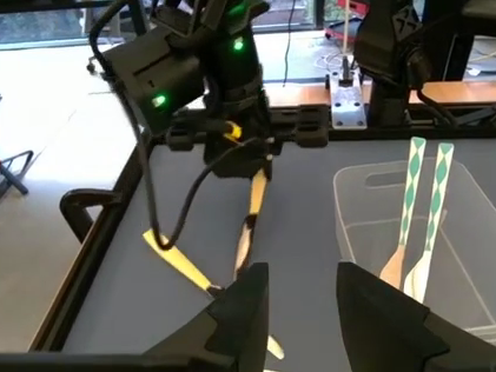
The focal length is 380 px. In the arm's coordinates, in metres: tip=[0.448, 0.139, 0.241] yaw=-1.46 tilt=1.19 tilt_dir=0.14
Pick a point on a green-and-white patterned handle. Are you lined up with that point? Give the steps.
Green-and-white patterned handle: pixel (444, 147)
Where the gripper would land if lowered vertically: below the picture
Offset right in the picture: about 0.163 m
Offset up in the picture: about 0.270 m
Picture right, in the arm's axes = (cos(yaw), sin(yaw)) = (cos(-1.46), sin(-1.46)) = (0.111, -0.994)
Picture up, in the arm's axes = (-sin(yaw), cos(yaw)) = (0.994, 0.111)
Move = offset right * picture right + offset up * picture up = 0.163 * (0.111, -0.994) + 0.270 * (0.994, 0.111) = (0.286, -0.132) m
Target = tip + move = (0.448, 0.139) + (0.286, -0.132) = (0.734, 0.007) m
Distance to move = sqrt(0.286^2 + (-0.132)^2) = 0.315 m
Lined up (within 0.02 m)? 0.315 >= 0.02, so no
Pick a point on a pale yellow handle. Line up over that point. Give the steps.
Pale yellow handle: pixel (172, 254)
Where the gripper would land if lowered vertically: below the picture
Offset right in the picture: about -0.137 m
Offset up in the picture: about 0.218 m
Picture right, in the arm's axes = (cos(yaw), sin(yaw)) = (cos(-1.46), sin(-1.46)) = (0.111, -0.994)
Picture up, in the arm's axes = (-sin(yaw), cos(yaw)) = (0.994, 0.111)
Move = offset right * picture right + offset up * picture up = -0.137 * (0.111, -0.994) + 0.218 * (0.994, 0.111) = (0.201, 0.160) m
Target = tip + move = (0.448, 0.139) + (0.201, 0.160) = (0.649, 0.299) m
Distance to move = sqrt(0.201^2 + 0.160^2) = 0.257 m
Lined up before moving (within 0.02 m)? 0.257 >= 0.02, so no
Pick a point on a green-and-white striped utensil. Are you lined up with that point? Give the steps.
Green-and-white striped utensil: pixel (416, 283)
Where the gripper would land if lowered vertically: below the picture
Offset right in the picture: about 0.111 m
Offset up in the picture: about 0.149 m
Picture right, in the arm's axes = (cos(yaw), sin(yaw)) = (cos(-1.46), sin(-1.46)) = (0.111, -0.994)
Picture up, in the arm's axes = (-sin(yaw), cos(yaw)) = (0.994, 0.111)
Move = offset right * picture right + offset up * picture up = 0.111 * (0.111, -0.994) + 0.149 * (0.994, 0.111) = (0.160, -0.094) m
Target = tip + move = (0.448, 0.139) + (0.160, -0.094) = (0.608, 0.045) m
Distance to move = sqrt(0.160^2 + (-0.094)^2) = 0.186 m
Lined up (within 0.02 m)? 0.186 >= 0.02, so no
